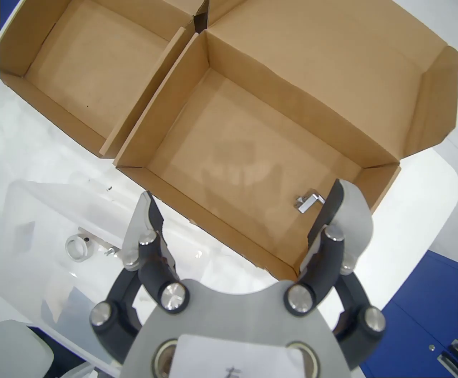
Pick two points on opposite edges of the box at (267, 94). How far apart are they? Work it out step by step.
Actual size ≈ 31.3 cm
Edges: (190, 40), (392, 181)
Apparent size = sqrt((392 - 190)^2 + (181 - 40)^2) = 246 px
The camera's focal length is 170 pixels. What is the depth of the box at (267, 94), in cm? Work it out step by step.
Distance from the camera = focal length * actual size / apparent size = 170 * 31.3 / 246 = 21.6 cm
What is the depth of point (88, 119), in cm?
28.9
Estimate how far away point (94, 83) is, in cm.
28.8
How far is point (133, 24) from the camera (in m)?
0.286
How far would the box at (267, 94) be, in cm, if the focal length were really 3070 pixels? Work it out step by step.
Distance from the camera = focal length * actual size / apparent size = 3070 * 31.3 / 246 = 390.6 cm
